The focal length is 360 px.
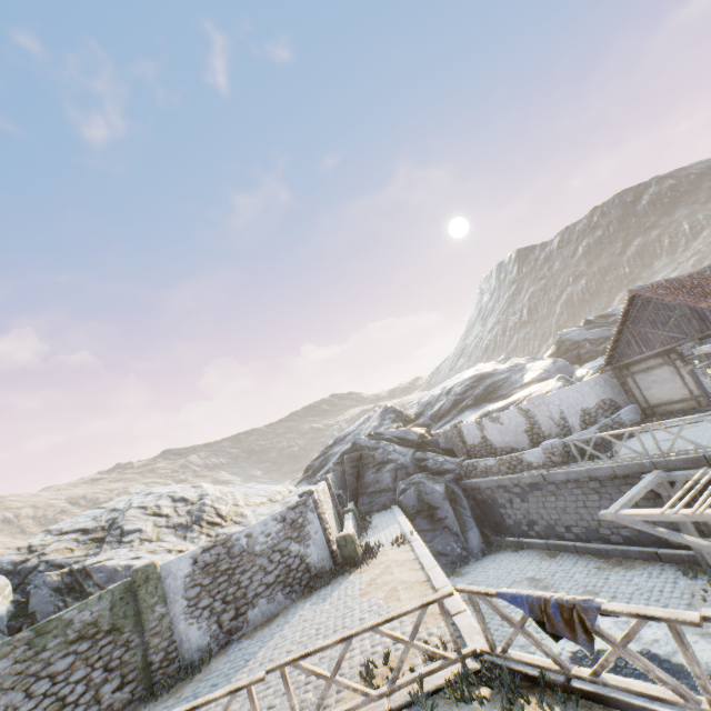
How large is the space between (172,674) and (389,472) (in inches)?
560

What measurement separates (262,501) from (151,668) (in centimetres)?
1462

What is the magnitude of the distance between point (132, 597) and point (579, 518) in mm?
16428

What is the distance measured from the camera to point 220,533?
692 inches

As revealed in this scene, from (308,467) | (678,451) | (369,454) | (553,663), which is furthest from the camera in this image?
(308,467)

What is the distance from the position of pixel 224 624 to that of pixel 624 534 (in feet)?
47.4

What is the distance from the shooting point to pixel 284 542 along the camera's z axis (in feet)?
43.1

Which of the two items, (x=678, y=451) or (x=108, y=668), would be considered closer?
(x=108, y=668)

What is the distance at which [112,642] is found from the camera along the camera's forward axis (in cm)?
973

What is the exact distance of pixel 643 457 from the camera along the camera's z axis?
12406 mm

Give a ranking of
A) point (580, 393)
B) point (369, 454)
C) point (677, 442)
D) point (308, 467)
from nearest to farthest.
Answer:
point (677, 442) → point (580, 393) → point (369, 454) → point (308, 467)

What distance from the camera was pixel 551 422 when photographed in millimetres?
16562

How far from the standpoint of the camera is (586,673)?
481 cm

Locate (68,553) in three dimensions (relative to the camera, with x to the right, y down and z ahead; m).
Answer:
(-12.87, 8.89, 15.93)

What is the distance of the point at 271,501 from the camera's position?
2478 centimetres

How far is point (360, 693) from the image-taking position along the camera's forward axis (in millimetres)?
5926

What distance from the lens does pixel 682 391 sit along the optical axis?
52.4ft

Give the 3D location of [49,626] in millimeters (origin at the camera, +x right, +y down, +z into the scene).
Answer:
(-7970, 7045, 9258)

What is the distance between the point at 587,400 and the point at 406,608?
615 inches

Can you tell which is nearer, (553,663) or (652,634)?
(553,663)

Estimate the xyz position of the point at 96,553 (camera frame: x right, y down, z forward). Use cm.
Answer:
(-1140, 871, 1562)

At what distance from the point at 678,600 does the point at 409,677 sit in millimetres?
9582

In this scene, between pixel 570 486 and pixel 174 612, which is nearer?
pixel 174 612
